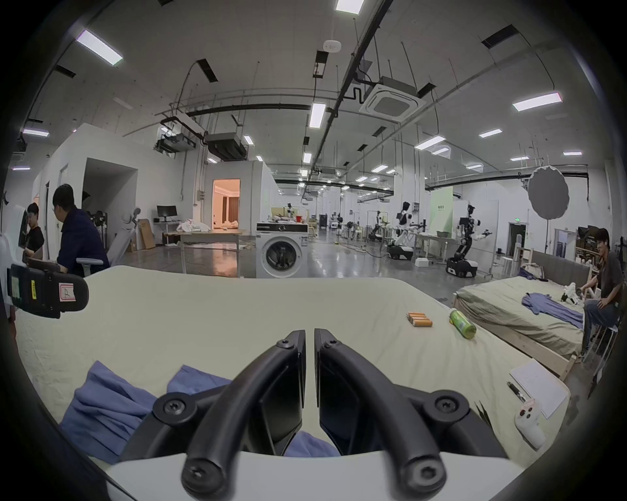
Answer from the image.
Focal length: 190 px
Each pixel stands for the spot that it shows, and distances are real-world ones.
Operator: I'm wondering how far the spot at 312,119 is from the spot at 187,230.
Robot: 386 centimetres
Operator: am i right that the spot at 187,230 is further from camera than the spot at 366,232
Reply YES or NO.
Robot: NO
Operator: Tell me if the spot at 292,305 is farther away than the spot at 448,154. Reply YES or NO.
Robot: NO
Operator: What's the distance from my viewpoint to the spot at 312,119?
Robot: 382 centimetres
